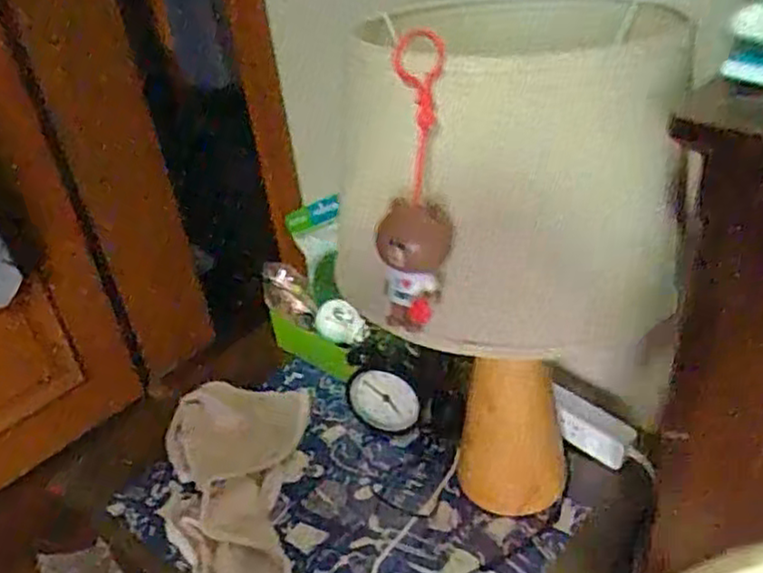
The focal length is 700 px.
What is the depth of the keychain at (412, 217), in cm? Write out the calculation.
Opposite edges: (416, 28), (414, 331)
Real span: about 20.1 cm
Apparent span = sqrt((416 - 414)^2 + (331 - 28)^2) = 303 px
Distance = focal length * real span / apparent span = 700 * 20.1 / 303 = 46.4 cm
